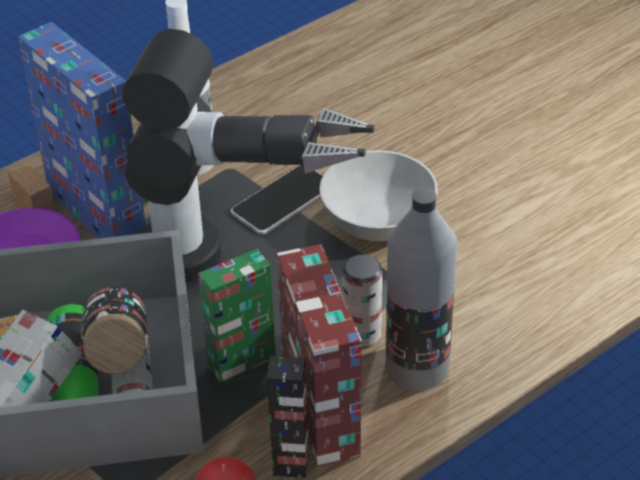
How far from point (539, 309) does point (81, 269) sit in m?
0.649

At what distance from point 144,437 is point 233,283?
0.226m

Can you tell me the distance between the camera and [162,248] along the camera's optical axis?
201.2 centimetres

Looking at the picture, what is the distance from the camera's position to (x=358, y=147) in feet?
7.617

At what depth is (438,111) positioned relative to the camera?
2.386m

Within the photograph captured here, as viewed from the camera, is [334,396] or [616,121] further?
[616,121]

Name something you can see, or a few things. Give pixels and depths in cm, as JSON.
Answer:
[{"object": "phone", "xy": [279, 200], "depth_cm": 221.8}, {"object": "box", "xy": [238, 315], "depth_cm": 189.2}]

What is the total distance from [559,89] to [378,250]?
1.639ft

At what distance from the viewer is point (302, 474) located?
183.4 cm

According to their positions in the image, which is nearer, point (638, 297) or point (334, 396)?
point (334, 396)

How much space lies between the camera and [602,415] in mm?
2938

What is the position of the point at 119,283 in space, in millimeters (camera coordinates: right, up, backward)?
(-284, -62, -2045)

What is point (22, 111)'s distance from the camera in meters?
3.710

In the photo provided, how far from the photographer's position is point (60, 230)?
217.0 centimetres

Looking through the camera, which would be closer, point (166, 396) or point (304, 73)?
point (166, 396)

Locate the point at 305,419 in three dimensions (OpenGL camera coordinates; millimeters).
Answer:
(-18, -222, -1780)

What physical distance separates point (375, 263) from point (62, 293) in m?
0.455

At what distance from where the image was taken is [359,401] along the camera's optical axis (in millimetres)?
1787
